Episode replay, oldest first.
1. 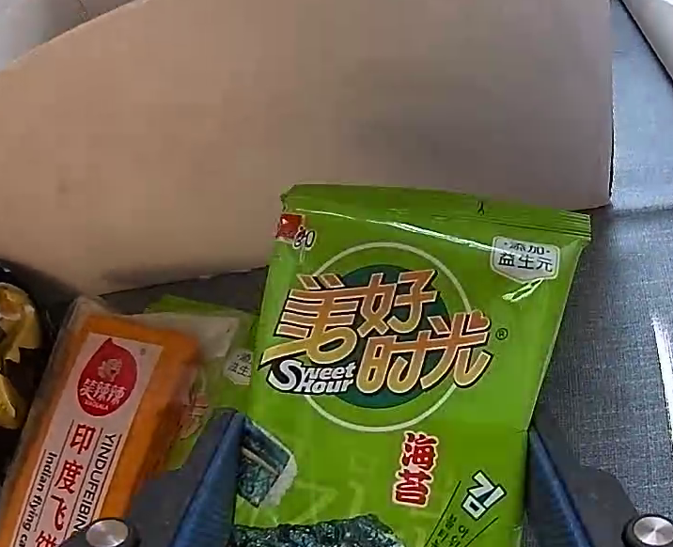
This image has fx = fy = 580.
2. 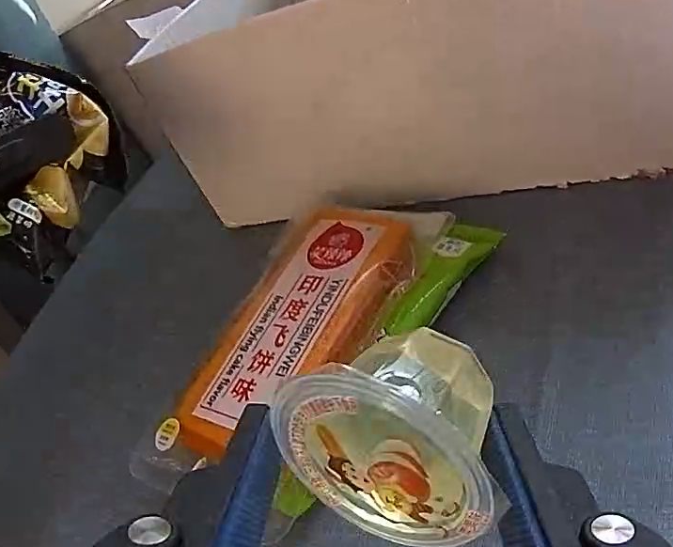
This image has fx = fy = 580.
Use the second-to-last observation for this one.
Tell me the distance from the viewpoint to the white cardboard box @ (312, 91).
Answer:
approximately 0.161m
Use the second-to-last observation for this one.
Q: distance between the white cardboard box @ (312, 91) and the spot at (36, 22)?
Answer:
approximately 0.246m
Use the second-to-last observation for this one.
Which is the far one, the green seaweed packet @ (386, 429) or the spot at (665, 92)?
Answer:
the spot at (665, 92)
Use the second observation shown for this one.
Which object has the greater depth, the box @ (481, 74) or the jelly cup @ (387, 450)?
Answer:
the box
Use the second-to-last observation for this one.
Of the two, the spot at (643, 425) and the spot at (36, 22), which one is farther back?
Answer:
the spot at (36, 22)
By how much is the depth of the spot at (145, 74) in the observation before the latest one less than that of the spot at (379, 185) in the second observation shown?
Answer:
0.144m
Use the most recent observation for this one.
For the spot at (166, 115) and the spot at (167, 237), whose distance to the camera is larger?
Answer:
the spot at (167, 237)
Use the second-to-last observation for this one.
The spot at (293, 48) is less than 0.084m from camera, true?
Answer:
no
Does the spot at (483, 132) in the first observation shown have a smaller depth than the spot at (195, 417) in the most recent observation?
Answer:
yes
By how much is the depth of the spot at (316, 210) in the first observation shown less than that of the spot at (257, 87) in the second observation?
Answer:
0.129m
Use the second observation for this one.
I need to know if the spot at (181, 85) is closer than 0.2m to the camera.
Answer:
no
